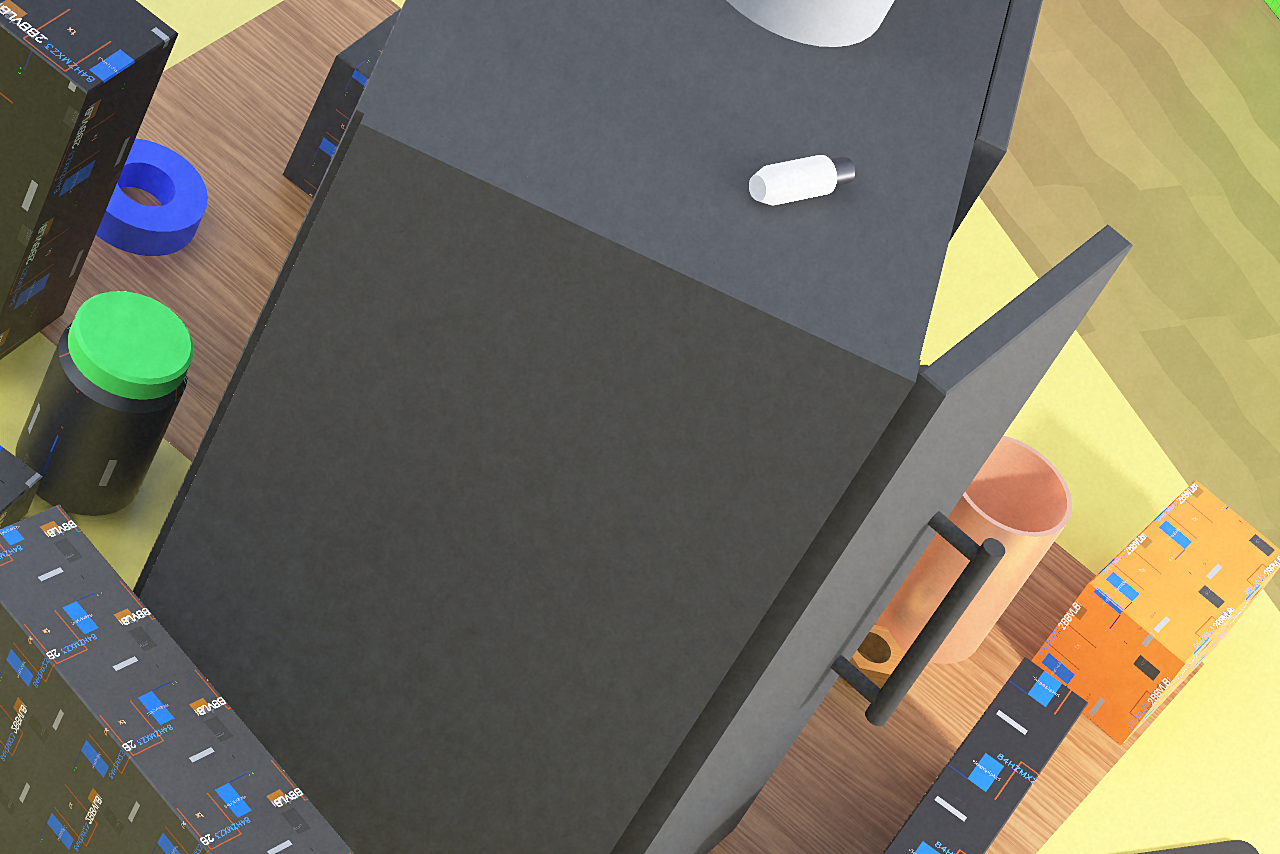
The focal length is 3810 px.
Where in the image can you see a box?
[1158, 610]

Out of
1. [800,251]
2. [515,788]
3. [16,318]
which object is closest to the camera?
[800,251]

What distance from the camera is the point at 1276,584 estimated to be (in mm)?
3126

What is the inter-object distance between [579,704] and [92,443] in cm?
31.3

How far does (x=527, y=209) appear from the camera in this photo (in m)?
1.471

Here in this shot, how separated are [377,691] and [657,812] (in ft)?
0.444

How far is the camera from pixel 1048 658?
2.038 m

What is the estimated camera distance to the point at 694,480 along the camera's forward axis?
1544mm

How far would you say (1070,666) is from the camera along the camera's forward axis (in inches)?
79.98

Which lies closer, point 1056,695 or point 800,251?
point 800,251

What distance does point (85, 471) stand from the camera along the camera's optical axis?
183.2 cm

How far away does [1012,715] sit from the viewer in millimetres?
1884

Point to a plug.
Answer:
(800, 179)

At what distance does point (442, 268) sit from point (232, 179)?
58.4 centimetres

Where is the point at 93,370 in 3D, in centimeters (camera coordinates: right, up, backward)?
(-25.7, 2.7, -179.3)

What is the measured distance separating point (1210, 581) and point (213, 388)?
54.0 centimetres

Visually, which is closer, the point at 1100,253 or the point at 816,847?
the point at 1100,253

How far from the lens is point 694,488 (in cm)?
154.7

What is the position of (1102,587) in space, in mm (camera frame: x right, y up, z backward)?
(243, -84, -2000)
